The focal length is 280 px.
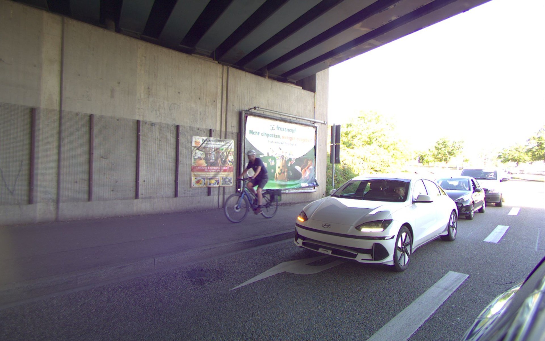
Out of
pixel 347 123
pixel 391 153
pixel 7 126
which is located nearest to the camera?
pixel 7 126

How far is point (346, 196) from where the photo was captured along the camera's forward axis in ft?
17.5

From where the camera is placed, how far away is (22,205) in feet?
19.5

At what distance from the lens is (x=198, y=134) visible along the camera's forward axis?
8509 millimetres

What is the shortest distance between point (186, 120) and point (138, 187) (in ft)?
7.44

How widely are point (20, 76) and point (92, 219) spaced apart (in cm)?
325

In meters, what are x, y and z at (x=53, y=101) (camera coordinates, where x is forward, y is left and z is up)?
(6.29, 4.82, 1.42)

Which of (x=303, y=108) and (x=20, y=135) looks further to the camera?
(x=303, y=108)

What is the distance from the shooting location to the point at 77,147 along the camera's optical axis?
6553 mm

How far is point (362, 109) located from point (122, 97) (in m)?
62.8

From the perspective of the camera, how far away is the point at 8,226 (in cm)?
556

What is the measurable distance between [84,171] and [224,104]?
4.33 metres

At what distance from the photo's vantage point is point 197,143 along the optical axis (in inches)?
334

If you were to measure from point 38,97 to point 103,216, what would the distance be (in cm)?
287

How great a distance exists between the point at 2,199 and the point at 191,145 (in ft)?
14.0

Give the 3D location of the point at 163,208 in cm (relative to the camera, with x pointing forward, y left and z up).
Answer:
(786, 293, -111)

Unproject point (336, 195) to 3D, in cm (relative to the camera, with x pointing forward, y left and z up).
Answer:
(578, -139, -55)

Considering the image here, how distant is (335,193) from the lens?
5979 millimetres

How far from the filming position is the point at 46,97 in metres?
6.22

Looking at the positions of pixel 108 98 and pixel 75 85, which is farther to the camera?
pixel 108 98

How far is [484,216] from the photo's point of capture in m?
9.62

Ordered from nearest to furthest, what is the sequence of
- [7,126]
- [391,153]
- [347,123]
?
[7,126] < [391,153] < [347,123]

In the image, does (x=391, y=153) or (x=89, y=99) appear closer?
(x=89, y=99)
